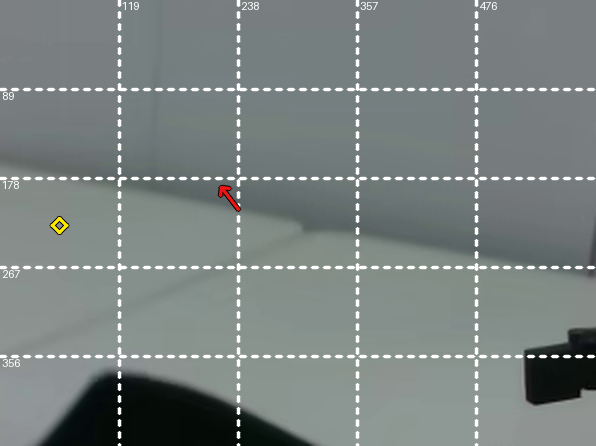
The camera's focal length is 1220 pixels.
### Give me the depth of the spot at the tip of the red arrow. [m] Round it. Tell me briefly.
About 1.02 m from the camera.

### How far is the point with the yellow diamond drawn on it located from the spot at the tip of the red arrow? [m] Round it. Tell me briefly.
Estimated: 0.17 m.

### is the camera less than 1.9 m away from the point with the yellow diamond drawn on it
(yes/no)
yes

